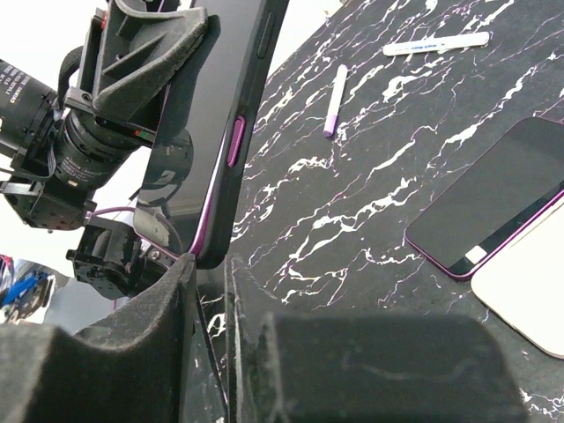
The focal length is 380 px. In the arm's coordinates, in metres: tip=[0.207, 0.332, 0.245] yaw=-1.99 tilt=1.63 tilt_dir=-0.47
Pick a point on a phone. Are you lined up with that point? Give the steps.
Phone: at (545, 153)
Going straight down, the gripper lands at: (208, 260)
Offset right in the picture: about 0.160 m
Offset up in the picture: about 0.147 m
Picture right, in the arm's axes = (cos(yaw), sin(yaw)) = (cos(-1.99), sin(-1.99)) = (-0.407, -0.913)
Picture up, in the arm's axes = (-sin(yaw), cos(yaw)) = (0.913, -0.407)
Move = offset right * picture right + offset up * picture up = 0.160 * (-0.407, -0.913) + 0.147 * (0.913, -0.407) = (0.069, -0.206) m
Target = tip + move = (0.207, 0.332) + (0.069, -0.206) = (0.276, 0.126) m
Distance to move = sqrt(0.069^2 + (-0.206)^2) = 0.217 m
Lined up (within 0.02 m)? 0.217 >= 0.02, so no
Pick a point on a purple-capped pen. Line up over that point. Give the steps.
Purple-capped pen: at (338, 88)
Going straight down, the gripper lands at: (208, 260)
Offset right in the picture: about 0.041 m
Offset up in the picture: about 0.393 m
Picture right, in the arm's axes = (cos(yaw), sin(yaw)) = (cos(-1.99), sin(-1.99)) = (-0.407, -0.913)
Picture up, in the arm's axes = (-sin(yaw), cos(yaw)) = (0.913, -0.407)
Move = offset right * picture right + offset up * picture up = 0.041 * (-0.407, -0.913) + 0.393 * (0.913, -0.407) = (0.342, -0.197) m
Target = tip + move = (0.207, 0.332) + (0.342, -0.197) = (0.549, 0.135) m
Distance to move = sqrt(0.342^2 + (-0.197)^2) = 0.395 m
Lined up to begin with (within 0.02 m)? 0.395 >= 0.02, so no
